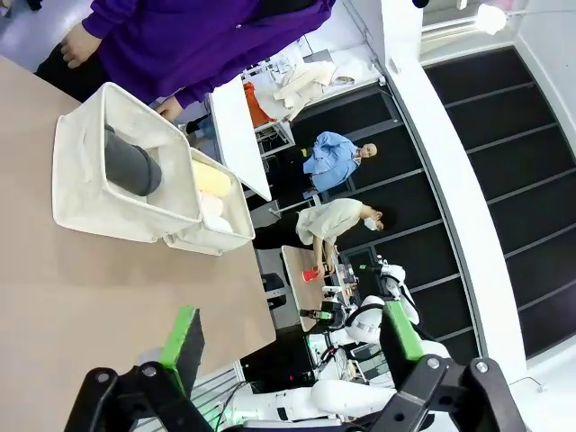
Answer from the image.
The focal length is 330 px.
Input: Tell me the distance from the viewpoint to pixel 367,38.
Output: around 4.131 m
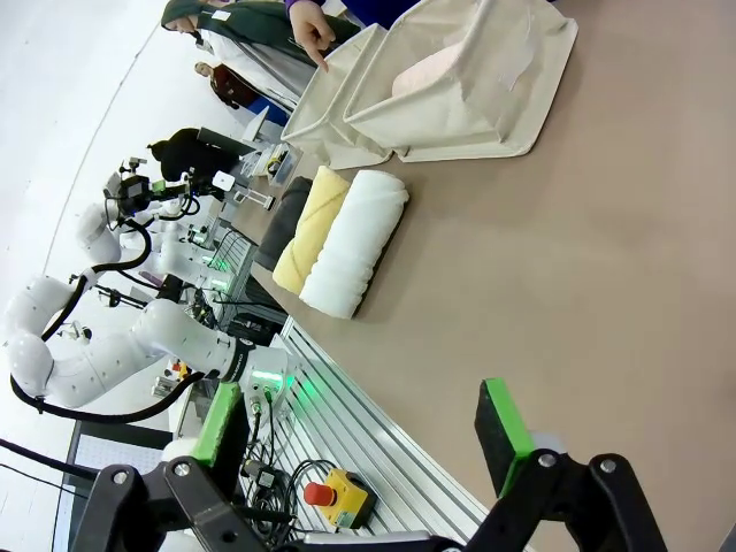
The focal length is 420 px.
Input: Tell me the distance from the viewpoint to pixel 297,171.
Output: around 1.153 m
